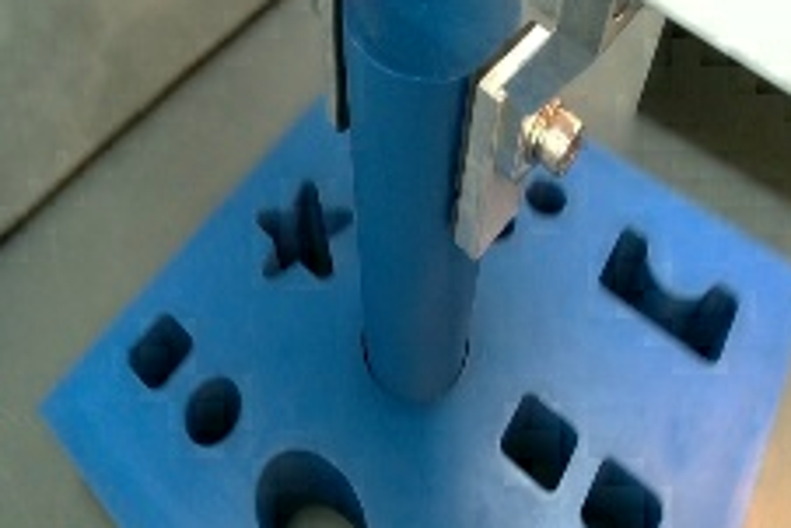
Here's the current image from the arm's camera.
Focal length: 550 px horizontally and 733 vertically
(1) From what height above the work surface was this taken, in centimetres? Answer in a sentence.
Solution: It's 24.3 cm up.
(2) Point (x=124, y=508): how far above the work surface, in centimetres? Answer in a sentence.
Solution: It's 4.9 cm up.
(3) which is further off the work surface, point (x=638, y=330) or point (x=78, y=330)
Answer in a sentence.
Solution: It's point (x=638, y=330).
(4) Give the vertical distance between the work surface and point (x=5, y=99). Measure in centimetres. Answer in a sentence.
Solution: Its height is 4.0 cm.
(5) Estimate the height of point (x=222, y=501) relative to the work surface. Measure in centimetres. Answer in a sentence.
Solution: Its height is 4.9 cm.
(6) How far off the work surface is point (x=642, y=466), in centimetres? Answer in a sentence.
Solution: It's 5.0 cm up.
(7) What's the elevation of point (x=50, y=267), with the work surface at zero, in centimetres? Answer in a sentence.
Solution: Its height is 0.0 cm.
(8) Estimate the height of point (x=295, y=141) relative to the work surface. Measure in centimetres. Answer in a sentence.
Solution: It's 4.8 cm up.
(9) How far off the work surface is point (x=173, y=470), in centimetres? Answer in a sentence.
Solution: It's 4.9 cm up.
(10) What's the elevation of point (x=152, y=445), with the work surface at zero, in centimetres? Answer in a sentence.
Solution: It's 4.9 cm up.
